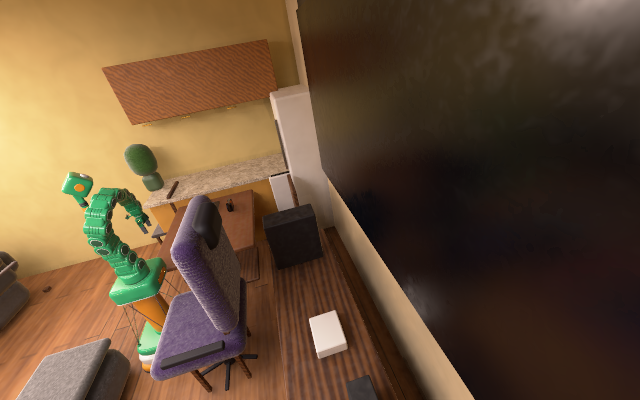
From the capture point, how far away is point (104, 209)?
1.49 metres

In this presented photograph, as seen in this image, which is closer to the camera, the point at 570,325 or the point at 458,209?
the point at 570,325

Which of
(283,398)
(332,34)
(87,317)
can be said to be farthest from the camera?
(87,317)

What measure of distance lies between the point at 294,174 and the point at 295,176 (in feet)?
0.09

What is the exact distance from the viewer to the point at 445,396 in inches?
51.86

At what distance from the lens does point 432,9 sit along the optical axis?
0.40 metres

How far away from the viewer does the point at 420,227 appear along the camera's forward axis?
2.048 ft

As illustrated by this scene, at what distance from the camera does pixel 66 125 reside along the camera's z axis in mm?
2758

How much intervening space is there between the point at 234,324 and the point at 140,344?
1.11 meters

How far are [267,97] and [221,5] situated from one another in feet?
3.19

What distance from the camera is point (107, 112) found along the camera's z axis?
2.79 metres

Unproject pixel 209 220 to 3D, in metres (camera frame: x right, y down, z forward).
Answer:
(-0.585, 0.108, 1.335)

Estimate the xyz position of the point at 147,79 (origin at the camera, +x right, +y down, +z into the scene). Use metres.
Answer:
(-1.720, -1.201, 2.514)

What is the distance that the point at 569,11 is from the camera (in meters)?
0.24

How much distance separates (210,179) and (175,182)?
43.0 cm

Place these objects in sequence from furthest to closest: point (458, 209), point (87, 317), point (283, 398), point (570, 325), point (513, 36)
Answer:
point (87, 317), point (283, 398), point (458, 209), point (570, 325), point (513, 36)

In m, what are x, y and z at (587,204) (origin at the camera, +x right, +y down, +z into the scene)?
(0.281, 0.005, 0.265)

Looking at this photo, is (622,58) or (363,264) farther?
(363,264)

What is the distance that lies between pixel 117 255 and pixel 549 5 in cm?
213.4

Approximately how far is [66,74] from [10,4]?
1.935ft

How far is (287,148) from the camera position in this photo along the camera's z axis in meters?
2.68

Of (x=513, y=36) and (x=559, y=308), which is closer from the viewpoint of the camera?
(x=513, y=36)

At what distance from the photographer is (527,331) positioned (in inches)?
15.15
